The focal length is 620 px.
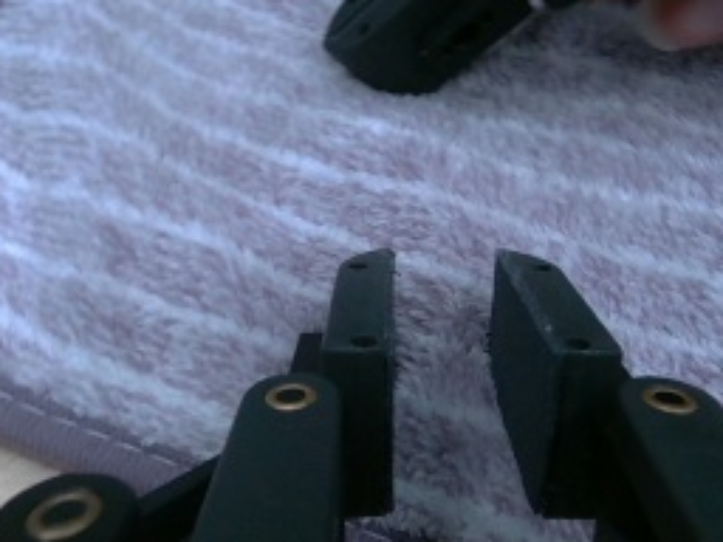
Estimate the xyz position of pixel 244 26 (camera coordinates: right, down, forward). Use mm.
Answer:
(-28, -58, 147)

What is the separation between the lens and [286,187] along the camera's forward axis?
12.2 cm

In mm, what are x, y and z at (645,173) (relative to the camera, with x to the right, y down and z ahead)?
(58, -20, 122)

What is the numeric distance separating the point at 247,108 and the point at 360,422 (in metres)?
0.085

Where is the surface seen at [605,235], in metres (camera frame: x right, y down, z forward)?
(0.047, -0.007, 0.115)

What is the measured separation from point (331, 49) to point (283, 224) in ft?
0.140

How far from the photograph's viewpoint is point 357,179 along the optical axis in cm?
12.2

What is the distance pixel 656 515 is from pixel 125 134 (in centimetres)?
11.7

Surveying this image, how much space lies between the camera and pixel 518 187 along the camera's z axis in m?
0.121

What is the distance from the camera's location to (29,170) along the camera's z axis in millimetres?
123

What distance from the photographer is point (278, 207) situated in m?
0.119

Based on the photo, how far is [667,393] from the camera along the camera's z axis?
0.215 feet

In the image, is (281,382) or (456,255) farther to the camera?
(456,255)

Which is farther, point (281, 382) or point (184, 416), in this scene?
point (184, 416)

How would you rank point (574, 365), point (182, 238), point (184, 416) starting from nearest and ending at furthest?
point (574, 365), point (184, 416), point (182, 238)

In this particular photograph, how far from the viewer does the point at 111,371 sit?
104mm

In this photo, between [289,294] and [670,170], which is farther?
[670,170]

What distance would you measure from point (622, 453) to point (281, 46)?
117 millimetres

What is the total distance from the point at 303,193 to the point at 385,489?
0.065 metres

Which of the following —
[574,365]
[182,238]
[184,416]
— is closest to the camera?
[574,365]

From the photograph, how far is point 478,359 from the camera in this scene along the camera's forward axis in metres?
0.093

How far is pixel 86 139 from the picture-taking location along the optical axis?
4.97 inches
